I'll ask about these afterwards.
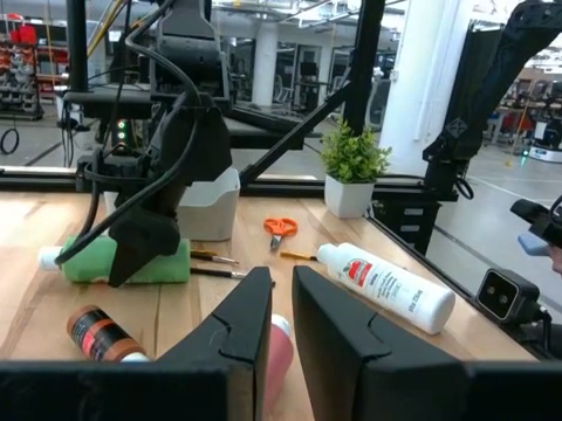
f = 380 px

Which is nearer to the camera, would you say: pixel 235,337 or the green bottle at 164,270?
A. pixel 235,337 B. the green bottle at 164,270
A
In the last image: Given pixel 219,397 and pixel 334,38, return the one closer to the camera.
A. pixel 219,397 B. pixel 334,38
A
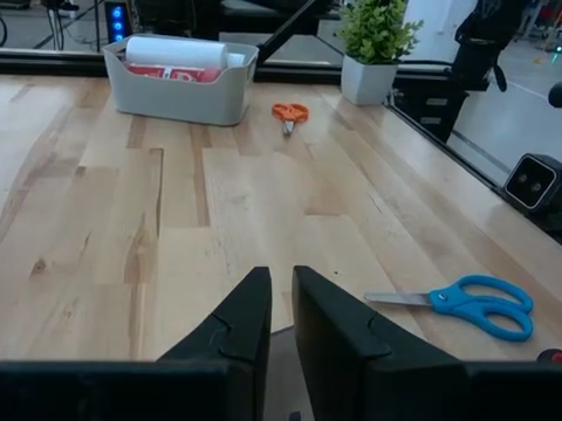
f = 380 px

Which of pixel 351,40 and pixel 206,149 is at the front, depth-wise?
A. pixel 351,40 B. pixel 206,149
B
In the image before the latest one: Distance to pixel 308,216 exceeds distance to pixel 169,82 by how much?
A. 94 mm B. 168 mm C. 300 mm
C
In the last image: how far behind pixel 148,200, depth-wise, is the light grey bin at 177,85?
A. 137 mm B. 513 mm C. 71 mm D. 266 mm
A
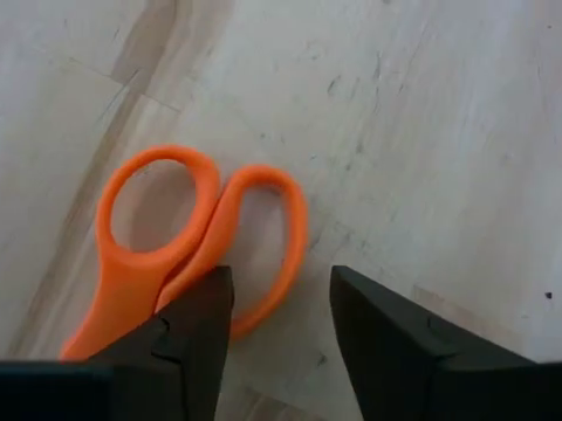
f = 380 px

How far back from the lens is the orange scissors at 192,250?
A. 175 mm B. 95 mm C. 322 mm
B
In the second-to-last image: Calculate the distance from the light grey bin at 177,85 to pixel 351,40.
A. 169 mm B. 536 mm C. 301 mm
C
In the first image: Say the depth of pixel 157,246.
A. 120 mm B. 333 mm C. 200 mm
B
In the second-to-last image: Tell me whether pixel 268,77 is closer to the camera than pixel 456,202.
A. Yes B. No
B
